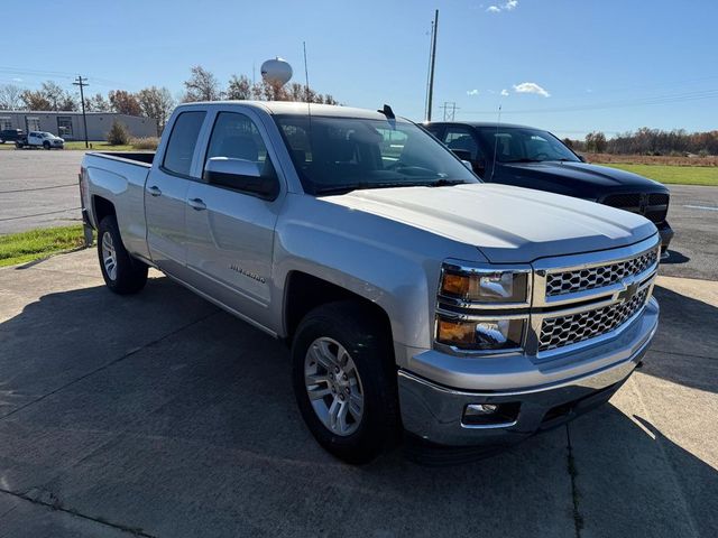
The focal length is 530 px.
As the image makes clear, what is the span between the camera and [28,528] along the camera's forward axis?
2.39 meters

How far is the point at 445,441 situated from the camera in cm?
235

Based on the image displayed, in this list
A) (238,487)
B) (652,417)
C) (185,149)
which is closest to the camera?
(238,487)

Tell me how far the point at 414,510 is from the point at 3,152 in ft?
167

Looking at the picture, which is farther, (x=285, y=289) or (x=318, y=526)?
(x=285, y=289)

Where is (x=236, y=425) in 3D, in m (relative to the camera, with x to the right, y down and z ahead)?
(-0.76, 0.96, 3.25)

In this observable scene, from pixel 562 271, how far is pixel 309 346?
140 centimetres

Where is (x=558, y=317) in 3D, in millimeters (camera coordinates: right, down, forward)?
(885, 217, 2346)

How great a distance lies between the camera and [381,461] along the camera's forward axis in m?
2.95

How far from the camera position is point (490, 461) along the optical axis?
2.97 m

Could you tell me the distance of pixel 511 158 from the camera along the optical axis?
280 inches

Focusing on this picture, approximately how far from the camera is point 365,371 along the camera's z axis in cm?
254

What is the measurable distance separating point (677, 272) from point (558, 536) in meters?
6.02

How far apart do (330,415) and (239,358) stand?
1.50 meters

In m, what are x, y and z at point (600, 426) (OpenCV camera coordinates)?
(1.52, 0.99, 3.33)

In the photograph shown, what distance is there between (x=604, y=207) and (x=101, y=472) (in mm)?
3230

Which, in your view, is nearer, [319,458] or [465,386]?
[465,386]

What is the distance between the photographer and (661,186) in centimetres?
637

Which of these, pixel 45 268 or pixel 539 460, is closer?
pixel 539 460

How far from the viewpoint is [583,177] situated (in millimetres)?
6160

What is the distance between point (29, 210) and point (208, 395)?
1114 cm

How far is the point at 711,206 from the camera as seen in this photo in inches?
593

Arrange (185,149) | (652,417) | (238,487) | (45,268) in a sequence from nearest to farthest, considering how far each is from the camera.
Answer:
1. (238,487)
2. (652,417)
3. (185,149)
4. (45,268)
